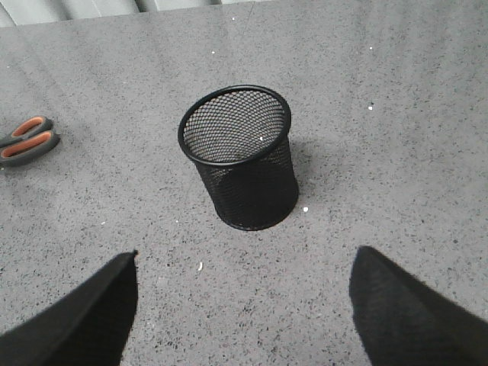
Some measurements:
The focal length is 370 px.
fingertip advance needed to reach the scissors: 0.361 m
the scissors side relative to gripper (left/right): left
